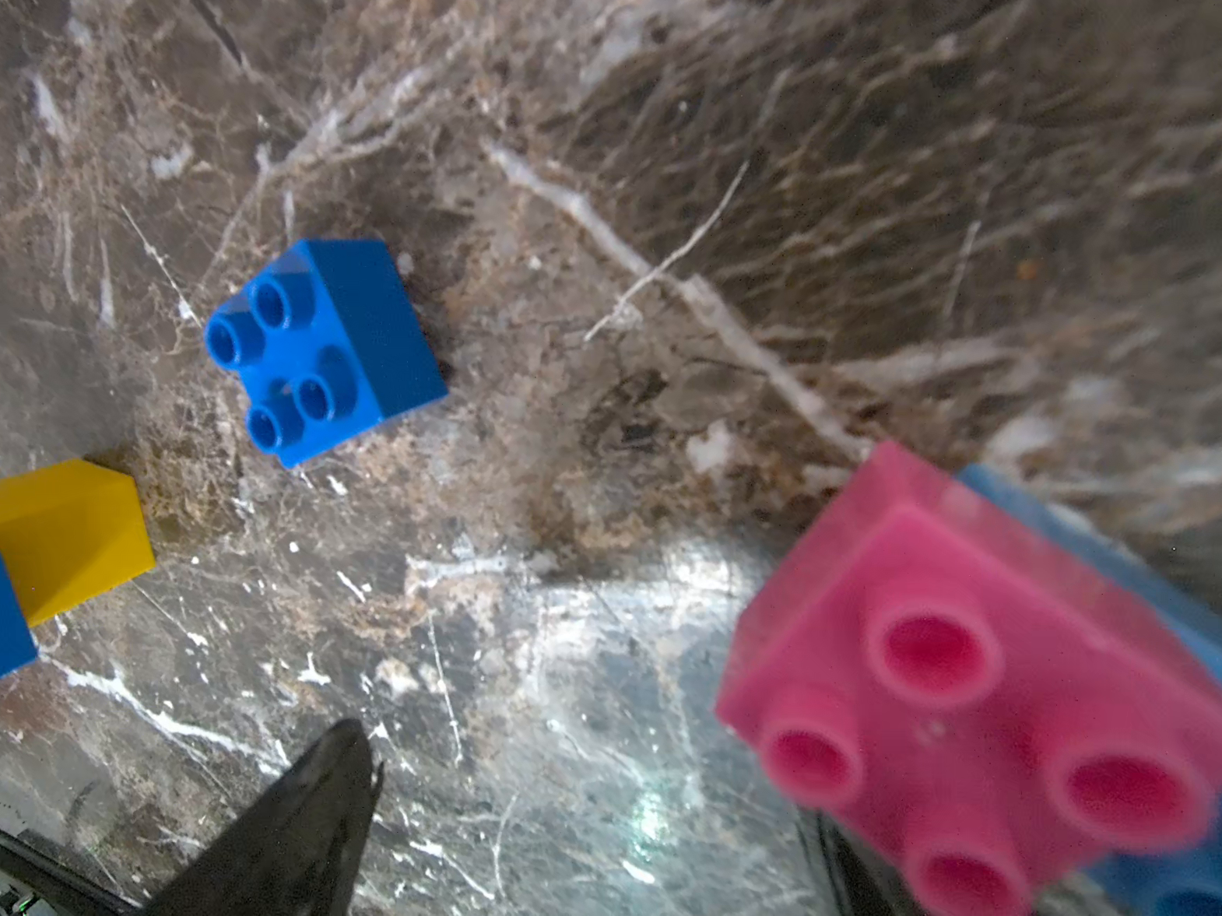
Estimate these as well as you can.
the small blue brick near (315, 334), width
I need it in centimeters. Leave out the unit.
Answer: 3.6
